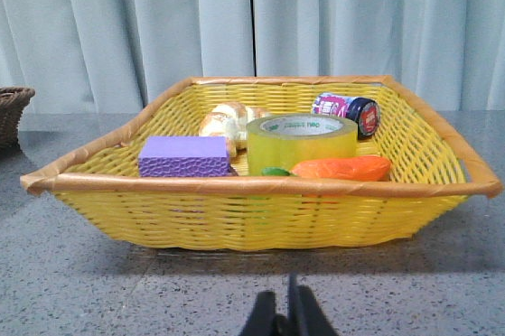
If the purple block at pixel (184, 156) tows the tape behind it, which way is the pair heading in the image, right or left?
left
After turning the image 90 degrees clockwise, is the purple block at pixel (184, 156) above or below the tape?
above
